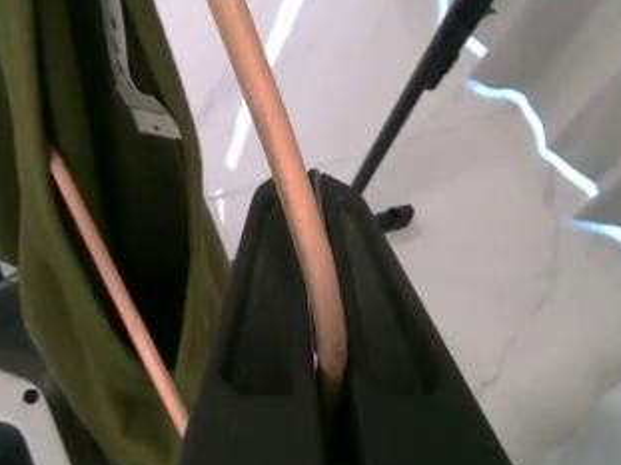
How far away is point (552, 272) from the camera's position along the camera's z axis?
4.584 ft

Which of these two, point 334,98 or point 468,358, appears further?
point 334,98

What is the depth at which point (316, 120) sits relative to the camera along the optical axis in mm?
1429

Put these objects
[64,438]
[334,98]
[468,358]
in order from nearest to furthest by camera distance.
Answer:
[64,438]
[468,358]
[334,98]

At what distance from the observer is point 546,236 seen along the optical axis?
4.724 ft

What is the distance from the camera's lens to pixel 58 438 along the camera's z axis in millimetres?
308

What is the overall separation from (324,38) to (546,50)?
0.51 meters

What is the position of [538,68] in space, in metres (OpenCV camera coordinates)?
(0.528, -0.385, 1.550)

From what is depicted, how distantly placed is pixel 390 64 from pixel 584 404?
0.85 metres

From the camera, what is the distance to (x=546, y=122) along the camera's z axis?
61.85 inches

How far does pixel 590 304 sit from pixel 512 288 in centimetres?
17.1

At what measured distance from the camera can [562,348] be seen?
130.8cm

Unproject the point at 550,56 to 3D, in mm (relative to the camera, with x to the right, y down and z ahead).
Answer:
(544, -404, 1518)

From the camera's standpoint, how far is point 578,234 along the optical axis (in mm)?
1465

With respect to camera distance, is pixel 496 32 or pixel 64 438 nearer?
pixel 64 438

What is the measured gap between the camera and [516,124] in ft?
5.22

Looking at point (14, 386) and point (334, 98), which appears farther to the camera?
point (334, 98)

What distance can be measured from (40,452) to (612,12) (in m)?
1.41

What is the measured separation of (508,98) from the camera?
63.92 inches

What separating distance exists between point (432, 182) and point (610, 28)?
475 mm

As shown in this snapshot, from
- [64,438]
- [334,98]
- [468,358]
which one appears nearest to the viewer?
[64,438]

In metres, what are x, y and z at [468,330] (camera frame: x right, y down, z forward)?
(0.297, 0.185, 1.272)

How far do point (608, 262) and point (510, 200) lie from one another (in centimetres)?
24.0
